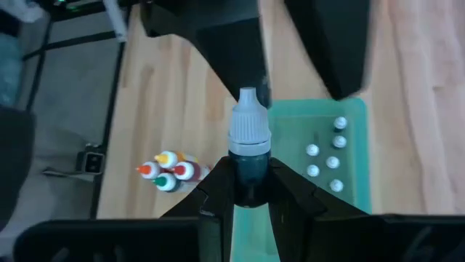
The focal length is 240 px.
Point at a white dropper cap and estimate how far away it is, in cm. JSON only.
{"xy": [249, 128], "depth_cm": 8.9}
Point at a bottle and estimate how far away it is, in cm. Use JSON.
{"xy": [168, 159], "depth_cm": 37.2}
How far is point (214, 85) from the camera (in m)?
0.49
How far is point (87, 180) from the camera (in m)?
0.54
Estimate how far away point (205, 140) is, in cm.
46.9
